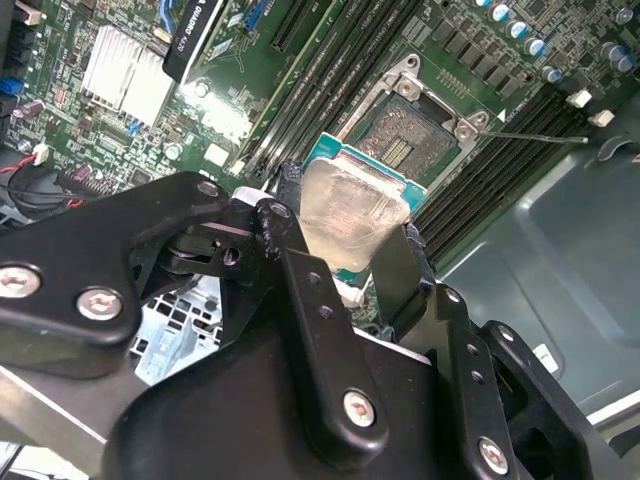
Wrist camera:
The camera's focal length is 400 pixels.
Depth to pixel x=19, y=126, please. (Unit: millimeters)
252 mm

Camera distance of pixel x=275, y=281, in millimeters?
89 mm

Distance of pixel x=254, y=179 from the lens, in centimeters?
26.3 cm

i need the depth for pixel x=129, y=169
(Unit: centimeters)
26.7 cm

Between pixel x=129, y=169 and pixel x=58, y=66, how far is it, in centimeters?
7.0 cm

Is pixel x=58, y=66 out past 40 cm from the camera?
no

